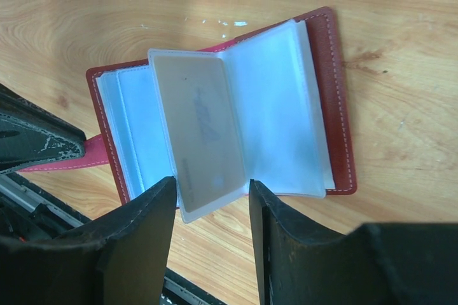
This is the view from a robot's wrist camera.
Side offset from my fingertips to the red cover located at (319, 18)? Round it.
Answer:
Right: 6 cm
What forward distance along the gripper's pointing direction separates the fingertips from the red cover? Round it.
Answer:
7 cm
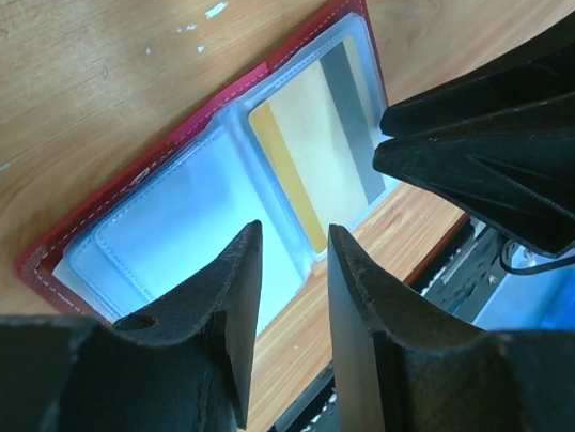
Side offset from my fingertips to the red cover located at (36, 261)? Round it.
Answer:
Left: 7 cm
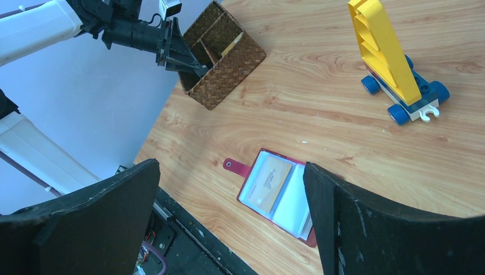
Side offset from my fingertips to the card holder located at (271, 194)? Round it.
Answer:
Right: 6 cm
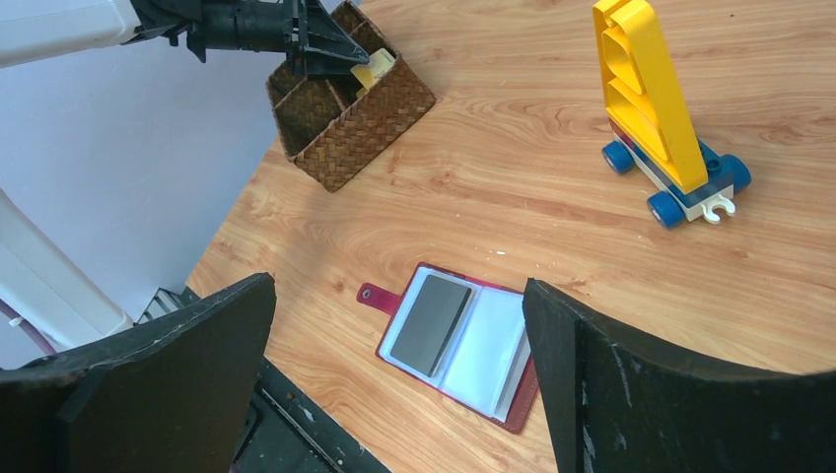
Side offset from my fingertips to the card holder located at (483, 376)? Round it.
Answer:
Right: 6 cm
